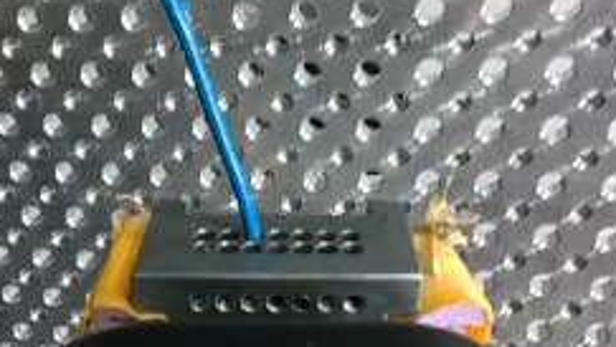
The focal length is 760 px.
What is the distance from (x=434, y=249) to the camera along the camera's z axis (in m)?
0.130

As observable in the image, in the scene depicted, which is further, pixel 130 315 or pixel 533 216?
pixel 533 216

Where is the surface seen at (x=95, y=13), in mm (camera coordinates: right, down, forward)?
(-75, -56, 266)

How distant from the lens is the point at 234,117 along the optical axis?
273 mm

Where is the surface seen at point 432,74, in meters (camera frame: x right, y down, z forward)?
(0.041, -0.032, 0.253)

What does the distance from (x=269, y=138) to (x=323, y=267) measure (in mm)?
162

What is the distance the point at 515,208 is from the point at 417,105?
0.052 m

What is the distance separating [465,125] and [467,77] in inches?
0.66

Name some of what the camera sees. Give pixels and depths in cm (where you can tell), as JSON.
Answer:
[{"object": "blue cable", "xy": [183, 29]}, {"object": "grey metal connector", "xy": [269, 252], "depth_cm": 11.8}]

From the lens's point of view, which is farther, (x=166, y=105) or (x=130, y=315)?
(x=166, y=105)

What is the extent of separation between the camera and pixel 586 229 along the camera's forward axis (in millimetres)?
266

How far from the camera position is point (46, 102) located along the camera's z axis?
28.6cm

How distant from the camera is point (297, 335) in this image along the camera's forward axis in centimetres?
8.4

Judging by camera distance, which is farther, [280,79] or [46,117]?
[46,117]

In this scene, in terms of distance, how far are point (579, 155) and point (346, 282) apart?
168 mm

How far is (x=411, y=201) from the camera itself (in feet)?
0.900

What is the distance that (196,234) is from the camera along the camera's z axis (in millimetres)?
122

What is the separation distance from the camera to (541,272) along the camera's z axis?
0.908ft
